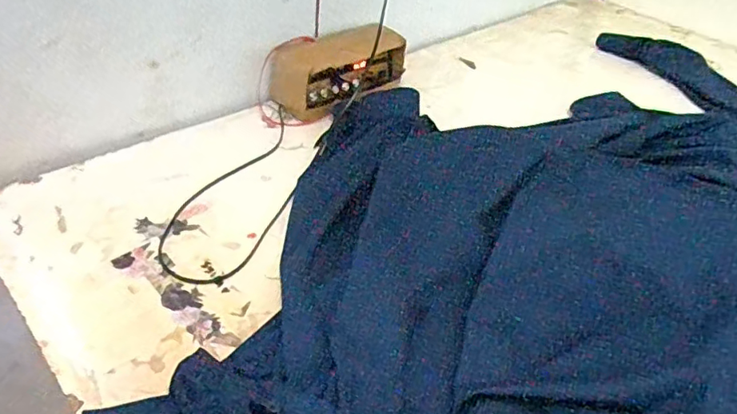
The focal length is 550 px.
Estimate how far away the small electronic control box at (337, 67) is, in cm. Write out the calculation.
Edge pixels: (268, 91), (405, 55)
True span ≈ 19.3 cm
Span in pixels = √((405 − 268)² + (91 − 55)²) = 142 px
Depth = focal length × true span ÷ span in pixels = 550 × 19.3 ÷ 142 = 74.8 cm
